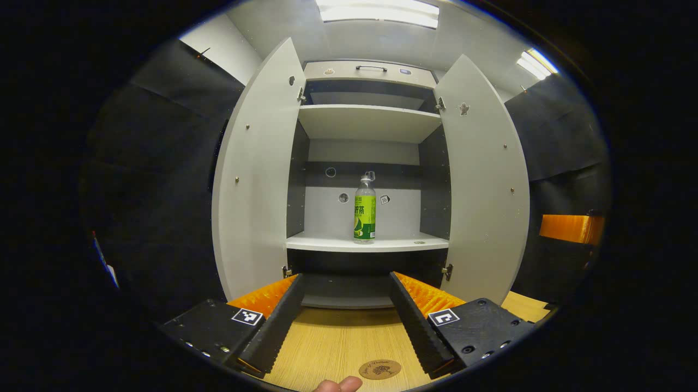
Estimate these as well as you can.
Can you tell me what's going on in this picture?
A fisheye view shows a robot-style gripper in front of an open cabinet with a bottle standing on one of its shelves.
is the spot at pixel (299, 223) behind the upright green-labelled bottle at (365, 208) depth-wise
yes
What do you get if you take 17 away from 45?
Taking 17 away from 45 leaves 28.
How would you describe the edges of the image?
Dark, with a round fisheye border.
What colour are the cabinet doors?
The cabinet doors are white or light grey.
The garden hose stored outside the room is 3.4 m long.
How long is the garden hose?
The garden hose is 3.4 m long.
